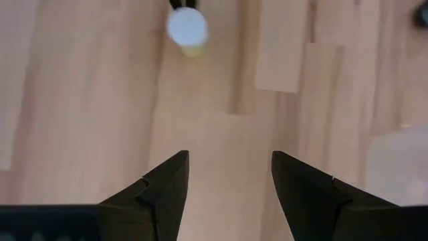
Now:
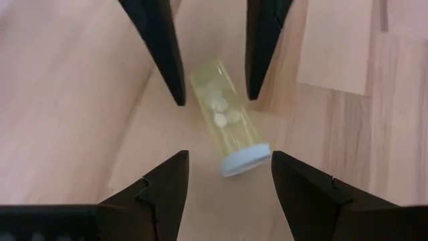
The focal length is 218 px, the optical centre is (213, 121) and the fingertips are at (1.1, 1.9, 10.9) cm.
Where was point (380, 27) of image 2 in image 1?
[309, 40]
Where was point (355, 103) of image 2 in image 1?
[292, 101]
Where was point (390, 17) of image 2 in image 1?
[316, 31]
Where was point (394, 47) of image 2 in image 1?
[318, 55]
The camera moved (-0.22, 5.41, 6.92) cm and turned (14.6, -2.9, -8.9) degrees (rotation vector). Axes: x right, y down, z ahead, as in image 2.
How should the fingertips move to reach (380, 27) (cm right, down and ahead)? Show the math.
Match in image 1: (309, 40)
Lens distortion: small
Corrected for the turn = (309, 40) rotated by (-14.6, 2.9, 8.9) degrees = (324, 113)
Disparity in y = 113 - 27 = 86 px
Pixels from centre = 113 - 121 = -8 px
Depth = (focal length * move down - pixels from centre * move ahead) / disparity = (218 * 5.41 - (-8) * 6.92) / 86 = (1179.38 - (-55.36)) / 86 = 1234.74 / 86 = 14.4 cm
Right of the camera ~ 11.2 cm
Down from the camera ~ -6.3 cm
Offset = (right, down, depth) - fingertips = (11.2, -6.3, 14.4) - (1.1, 1.9, 10.9) = (10.1, -8.2, 3.5) cm
Would closing now pinch that exact spot? no
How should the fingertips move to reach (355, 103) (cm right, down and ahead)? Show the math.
Match in image 1: (292, 101)
Lens distortion: small
Corrected for the turn = (292, 101) rotated by (-14.6, 2.9, 8.9) degrees = (304, 171)
Disparity in y = 171 - 103 = 68 px
Pixels from centre = 171 - 121 = 50 px
Depth = (focal length * move down - pixels from centre * move ahead) / disparity = (218 * 5.41 - 50 * 6.92) / 68 = (1179.38 - 346) / 68 = 833.38 / 68 = 12.3 cm
Right of the camera = (x - centre x) * depth / focal length = (355 - 213) * 12.3 / 218 = 8.0 cm
Down from the camera = (y - centre y) * depth / focal length = (103 - 121) * 12.3 / 218 = -1.0 cm
Offset = (right, down, depth) - fingertips = (8.0, -1.0, 12.3) - (1.1, 1.9, 10.9) = (6.9, -2.9, 1.4) cm
Would closing now pinch that exact spot? no
